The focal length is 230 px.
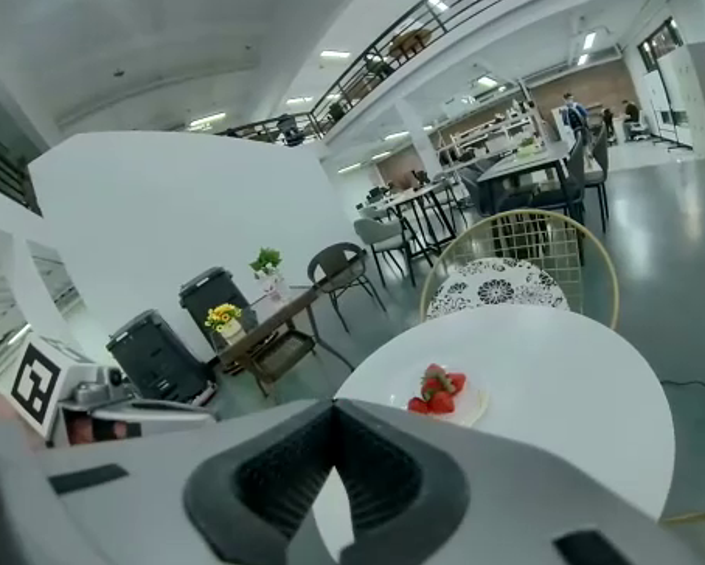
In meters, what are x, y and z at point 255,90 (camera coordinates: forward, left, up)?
(3.787, 1.928, 3.952)

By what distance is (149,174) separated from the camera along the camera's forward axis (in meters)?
2.02

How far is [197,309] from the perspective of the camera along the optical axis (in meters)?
2.00

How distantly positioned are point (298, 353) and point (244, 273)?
5.648 ft

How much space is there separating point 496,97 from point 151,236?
543.2 centimetres

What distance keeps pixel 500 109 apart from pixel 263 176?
4.13 metres

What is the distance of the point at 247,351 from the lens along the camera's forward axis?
114.3 centimetres

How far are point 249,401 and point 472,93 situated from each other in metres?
5.52

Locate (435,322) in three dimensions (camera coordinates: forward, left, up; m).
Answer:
(0.494, -0.182, -0.086)

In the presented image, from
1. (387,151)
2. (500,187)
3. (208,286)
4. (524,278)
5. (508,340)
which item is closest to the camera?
(508,340)

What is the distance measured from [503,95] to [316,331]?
4665mm

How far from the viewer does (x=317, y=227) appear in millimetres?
3477

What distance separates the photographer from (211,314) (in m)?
1.12

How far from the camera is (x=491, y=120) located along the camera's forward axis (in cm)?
339.0

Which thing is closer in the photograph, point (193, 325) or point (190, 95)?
point (193, 325)

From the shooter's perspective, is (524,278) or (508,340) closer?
(508,340)

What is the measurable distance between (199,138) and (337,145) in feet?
11.25

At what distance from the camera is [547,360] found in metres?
0.28

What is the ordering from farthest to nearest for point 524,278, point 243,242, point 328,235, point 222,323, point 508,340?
point 328,235 → point 243,242 → point 222,323 → point 524,278 → point 508,340

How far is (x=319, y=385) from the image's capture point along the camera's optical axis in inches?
64.95

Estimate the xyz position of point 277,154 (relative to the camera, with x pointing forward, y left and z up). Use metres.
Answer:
(3.218, 1.129, 1.965)

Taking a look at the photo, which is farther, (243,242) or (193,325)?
(243,242)

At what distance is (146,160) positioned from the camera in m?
1.99
